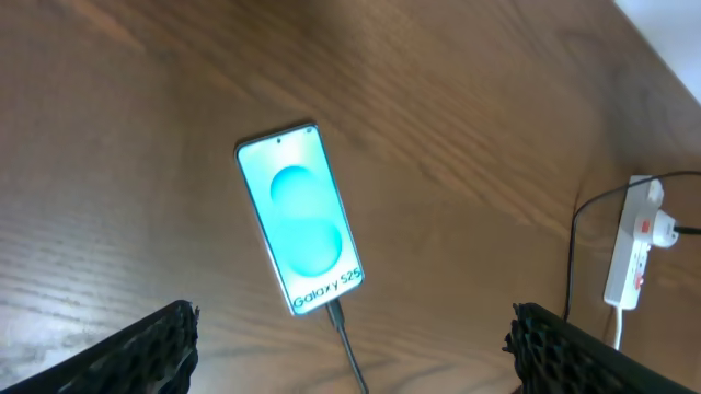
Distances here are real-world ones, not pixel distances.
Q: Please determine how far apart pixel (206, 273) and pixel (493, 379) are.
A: 36.2 cm
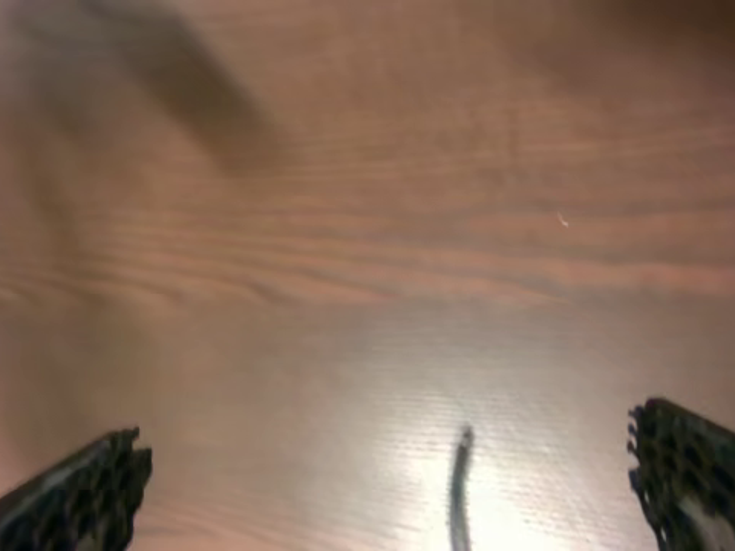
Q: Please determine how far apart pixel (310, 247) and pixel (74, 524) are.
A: 26.2 cm
